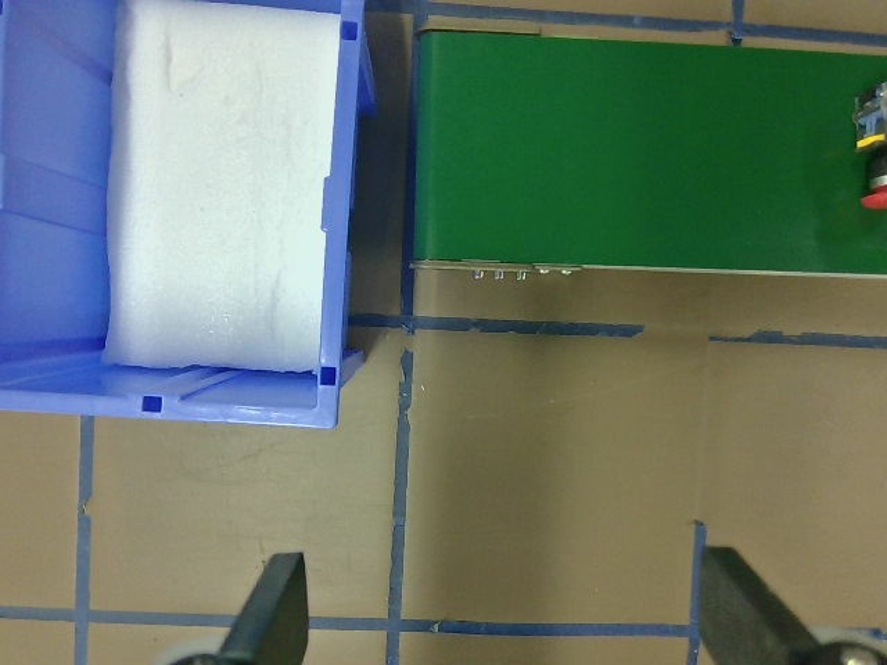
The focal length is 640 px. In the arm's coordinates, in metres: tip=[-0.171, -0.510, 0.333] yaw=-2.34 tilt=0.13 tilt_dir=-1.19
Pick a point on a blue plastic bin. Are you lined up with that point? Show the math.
Blue plastic bin: at (57, 42)
Where the gripper would land: (444, 411)
Offset right in the picture ~ -0.234 m
Offset up in the picture ~ 0.242 m
Picture right, in the arm's axes = (cos(yaw), sin(yaw)) = (cos(-2.34), sin(-2.34)) = (-0.696, -0.718)
Picture up, in the arm's axes = (-sin(yaw), cos(yaw)) = (0.718, -0.696)
Move = offset right * picture right + offset up * picture up = -0.234 * (-0.696, -0.718) + 0.242 * (0.718, -0.696) = (0.337, 0.000) m
Target = tip + move = (-0.171, -0.510) + (0.337, 0.000) = (0.166, -0.510) m
Length of the move = sqrt(0.337**2 + 0.000**2) = 0.337 m
Lined up (within 0.02 m)? 0.337 >= 0.02, so no
